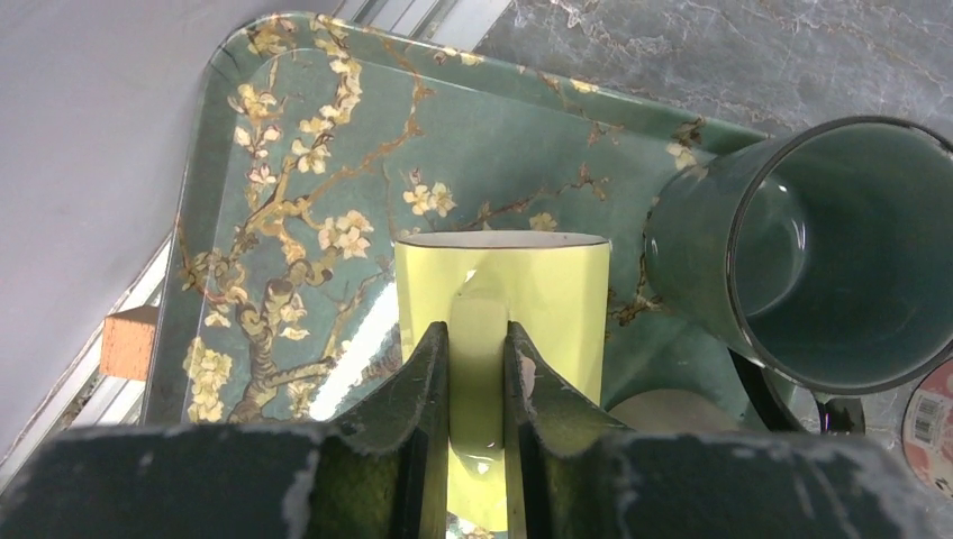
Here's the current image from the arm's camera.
If a cloth were dragged sideways across the view toward the left, which would be the final one it met, the cream mug seen at (488, 277) or the dark green mug seen at (799, 229)?
Answer: The cream mug
Moving the center of a region of interest from the cream mug seen at (488, 277) over to the dark green mug seen at (799, 229), is the horizontal move to the left or right?
Answer: Right
If the arm drove the camera straight at either of the cream mug seen at (488, 277) or the dark green mug seen at (799, 229) at the same speed, which would leave less time to stop before impact?
Answer: The cream mug
Would the lens need a shorter focus distance for the cream mug seen at (488, 277) than for the dark green mug seen at (799, 229)?
Answer: Yes
